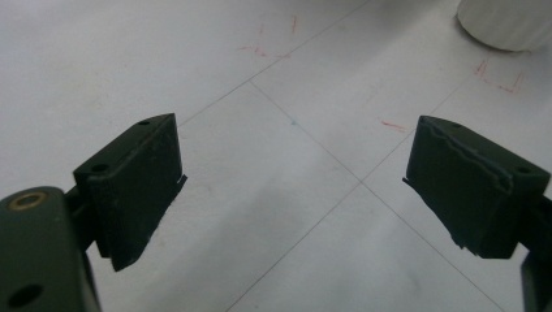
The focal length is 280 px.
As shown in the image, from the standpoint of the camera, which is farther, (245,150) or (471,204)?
(245,150)

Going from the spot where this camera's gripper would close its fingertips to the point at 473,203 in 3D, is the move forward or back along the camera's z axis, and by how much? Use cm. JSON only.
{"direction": "back", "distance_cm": 3.6}

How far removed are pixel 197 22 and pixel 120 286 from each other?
174 millimetres

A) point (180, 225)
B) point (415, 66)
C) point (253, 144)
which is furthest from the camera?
point (415, 66)

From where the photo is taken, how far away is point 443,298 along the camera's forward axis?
4.81 inches

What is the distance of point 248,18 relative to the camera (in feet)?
0.674

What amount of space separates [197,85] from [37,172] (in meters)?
0.098

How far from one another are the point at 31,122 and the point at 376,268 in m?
0.203

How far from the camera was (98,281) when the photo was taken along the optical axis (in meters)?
0.124

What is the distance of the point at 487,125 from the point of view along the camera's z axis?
16.3 centimetres

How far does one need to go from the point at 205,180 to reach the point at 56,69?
0.130 metres

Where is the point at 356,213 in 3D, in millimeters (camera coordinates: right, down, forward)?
(40, 29, 140)

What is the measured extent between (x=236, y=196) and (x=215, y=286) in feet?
0.138

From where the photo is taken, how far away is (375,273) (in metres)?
0.127

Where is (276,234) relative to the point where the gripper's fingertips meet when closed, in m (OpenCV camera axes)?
(-0.004, 0.042, 0.027)

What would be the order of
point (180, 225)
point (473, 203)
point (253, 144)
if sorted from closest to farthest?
point (473, 203)
point (180, 225)
point (253, 144)

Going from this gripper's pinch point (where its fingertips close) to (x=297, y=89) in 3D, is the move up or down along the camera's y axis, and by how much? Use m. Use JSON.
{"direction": "up", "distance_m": 0.037}

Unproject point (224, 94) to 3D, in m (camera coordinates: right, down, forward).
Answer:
(-0.032, -0.038, 0.173)

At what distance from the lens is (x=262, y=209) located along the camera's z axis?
0.460 ft

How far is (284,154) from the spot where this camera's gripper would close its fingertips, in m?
0.048

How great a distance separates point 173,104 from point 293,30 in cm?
9.9

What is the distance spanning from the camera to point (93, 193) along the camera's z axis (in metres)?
0.064

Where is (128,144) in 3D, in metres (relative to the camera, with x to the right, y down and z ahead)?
(-0.040, -0.003, 0.076)

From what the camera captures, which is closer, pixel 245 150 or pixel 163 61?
pixel 245 150

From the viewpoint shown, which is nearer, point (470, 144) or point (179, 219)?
point (470, 144)

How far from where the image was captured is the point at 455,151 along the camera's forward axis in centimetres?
7.7

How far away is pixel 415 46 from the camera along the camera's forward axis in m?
0.194
